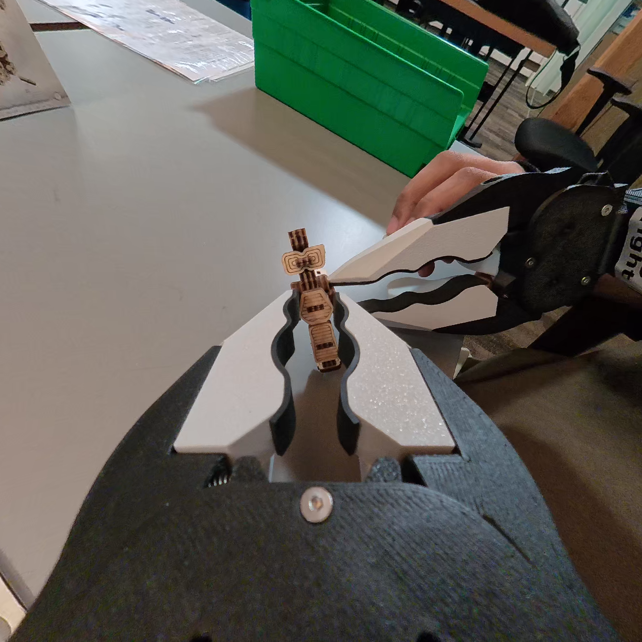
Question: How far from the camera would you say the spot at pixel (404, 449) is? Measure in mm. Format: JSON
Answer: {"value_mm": 64}

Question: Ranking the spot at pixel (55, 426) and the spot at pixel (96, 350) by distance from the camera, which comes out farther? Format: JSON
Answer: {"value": "spot at pixel (96, 350)"}

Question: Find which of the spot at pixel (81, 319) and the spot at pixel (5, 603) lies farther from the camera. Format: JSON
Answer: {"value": "spot at pixel (81, 319)"}

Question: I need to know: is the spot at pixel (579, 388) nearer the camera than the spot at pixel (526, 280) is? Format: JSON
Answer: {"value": false}

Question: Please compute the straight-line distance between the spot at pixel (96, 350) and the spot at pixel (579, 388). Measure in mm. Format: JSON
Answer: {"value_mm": 331}

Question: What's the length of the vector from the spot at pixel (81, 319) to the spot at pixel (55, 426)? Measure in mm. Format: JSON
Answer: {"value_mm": 64}

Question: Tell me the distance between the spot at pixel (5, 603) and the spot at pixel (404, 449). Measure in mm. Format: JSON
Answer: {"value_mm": 168}

